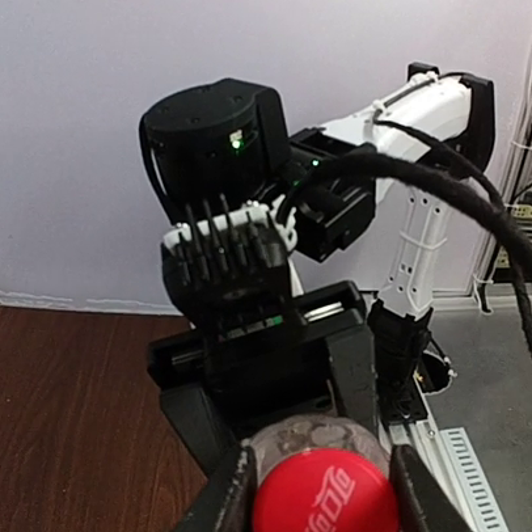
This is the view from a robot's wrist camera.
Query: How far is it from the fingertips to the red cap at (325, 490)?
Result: roughly 1.5cm
